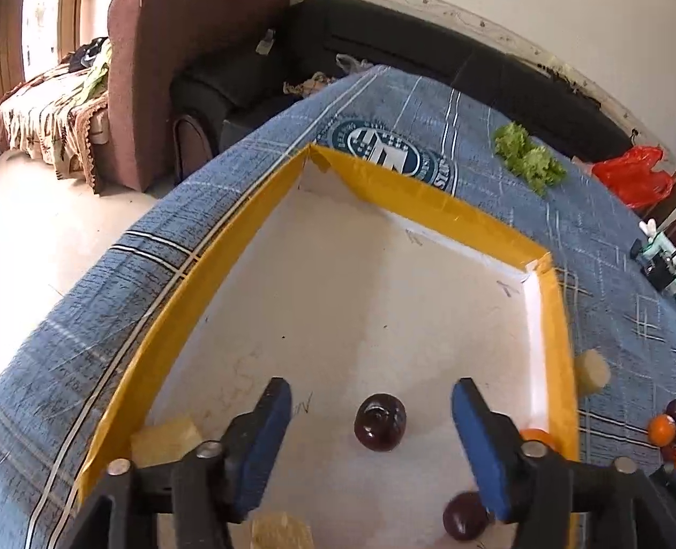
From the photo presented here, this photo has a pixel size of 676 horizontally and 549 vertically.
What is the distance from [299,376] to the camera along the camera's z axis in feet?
0.550

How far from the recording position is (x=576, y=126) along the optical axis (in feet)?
3.578

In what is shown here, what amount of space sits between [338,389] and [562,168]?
50.7 cm

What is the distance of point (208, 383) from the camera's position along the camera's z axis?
0.151 m

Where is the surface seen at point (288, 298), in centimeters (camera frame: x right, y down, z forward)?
(-3.0, 1.4, 19.6)

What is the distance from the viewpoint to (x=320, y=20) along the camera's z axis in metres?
1.154

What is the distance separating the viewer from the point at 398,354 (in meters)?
0.191

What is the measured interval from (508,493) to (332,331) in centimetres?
14.0

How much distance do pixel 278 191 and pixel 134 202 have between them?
51.93 inches

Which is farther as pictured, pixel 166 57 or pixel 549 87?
pixel 549 87

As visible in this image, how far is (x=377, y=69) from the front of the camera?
540 millimetres

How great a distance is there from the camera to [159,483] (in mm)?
64

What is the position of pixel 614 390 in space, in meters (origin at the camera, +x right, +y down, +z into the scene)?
(0.257, 0.106, 0.212)

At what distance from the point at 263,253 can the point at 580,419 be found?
270 mm

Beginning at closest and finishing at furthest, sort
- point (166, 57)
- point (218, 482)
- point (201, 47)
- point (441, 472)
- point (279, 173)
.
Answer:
1. point (218, 482)
2. point (441, 472)
3. point (279, 173)
4. point (166, 57)
5. point (201, 47)

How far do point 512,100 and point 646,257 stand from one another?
106.9cm

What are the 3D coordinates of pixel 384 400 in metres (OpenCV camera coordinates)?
(0.021, 0.059, 0.146)

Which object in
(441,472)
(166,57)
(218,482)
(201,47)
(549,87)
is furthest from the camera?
(549,87)

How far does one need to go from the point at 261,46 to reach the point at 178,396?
150.3 cm

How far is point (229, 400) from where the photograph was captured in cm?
15.0

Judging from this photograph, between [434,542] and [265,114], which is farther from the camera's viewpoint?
[265,114]

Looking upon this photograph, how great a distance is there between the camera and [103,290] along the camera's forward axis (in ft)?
0.530

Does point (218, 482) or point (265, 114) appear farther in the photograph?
point (265, 114)
